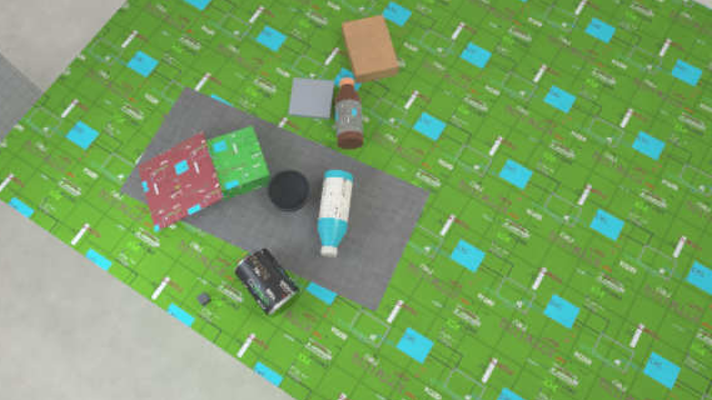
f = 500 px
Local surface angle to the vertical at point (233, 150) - 90°
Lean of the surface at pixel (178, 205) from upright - 72°
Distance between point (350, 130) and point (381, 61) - 18.0 cm
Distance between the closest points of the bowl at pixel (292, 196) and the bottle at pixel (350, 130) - 9.6 cm
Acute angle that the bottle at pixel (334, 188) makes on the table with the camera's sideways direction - 84°
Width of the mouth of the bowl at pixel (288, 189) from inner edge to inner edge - 7.8 cm
